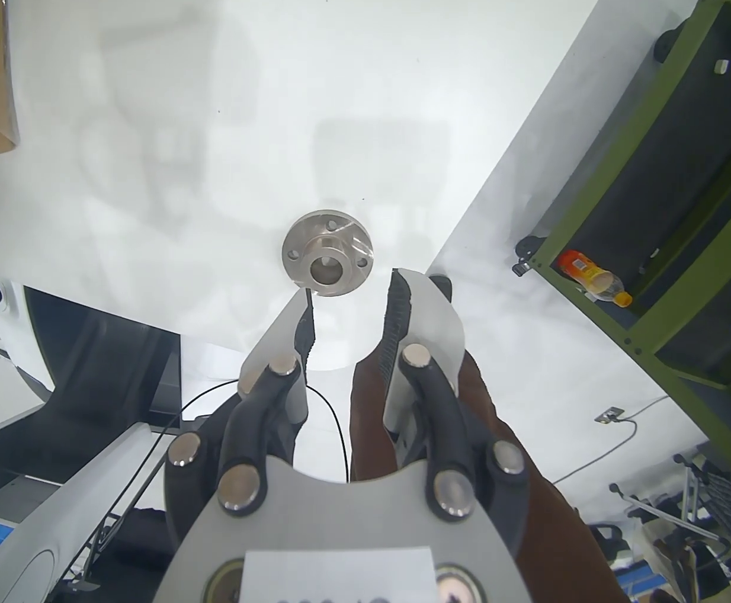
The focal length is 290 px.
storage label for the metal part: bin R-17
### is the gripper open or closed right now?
the gripper is open.

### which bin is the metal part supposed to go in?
it should go in bin R-17.

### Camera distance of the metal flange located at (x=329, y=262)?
The camera is 16.6 cm from the metal flange located at (x=329, y=262).

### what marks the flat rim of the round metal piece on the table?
small round holes

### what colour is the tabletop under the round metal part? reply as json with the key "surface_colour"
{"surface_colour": "white"}

